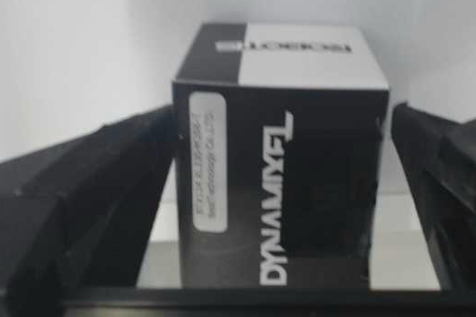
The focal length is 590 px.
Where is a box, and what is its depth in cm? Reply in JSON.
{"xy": [281, 103], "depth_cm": 13.2}
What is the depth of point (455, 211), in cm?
13.6
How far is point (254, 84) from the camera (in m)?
0.131
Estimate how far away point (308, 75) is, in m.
0.137
